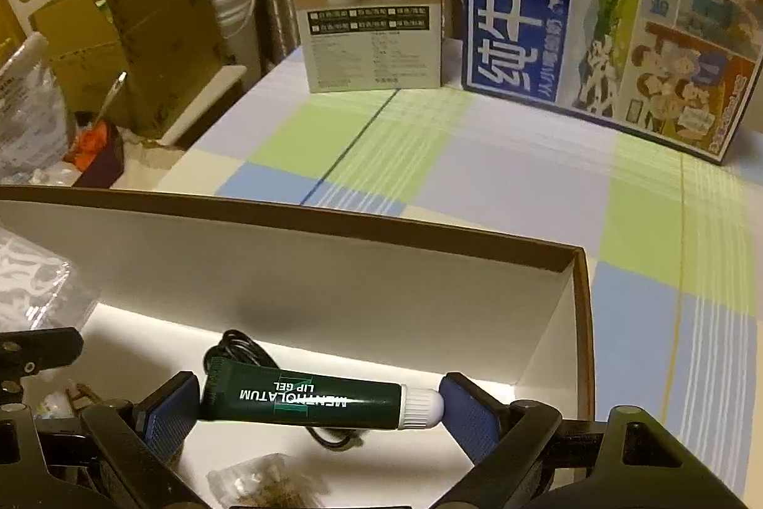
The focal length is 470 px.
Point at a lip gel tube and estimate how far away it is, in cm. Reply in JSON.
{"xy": [239, 392], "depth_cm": 13.9}
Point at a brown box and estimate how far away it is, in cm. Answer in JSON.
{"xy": [163, 37], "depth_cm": 97.7}
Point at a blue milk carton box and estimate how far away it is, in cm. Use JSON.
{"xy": [623, 9], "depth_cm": 27.7}
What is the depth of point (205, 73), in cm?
118.9
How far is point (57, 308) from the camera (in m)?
0.189
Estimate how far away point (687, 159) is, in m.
0.332
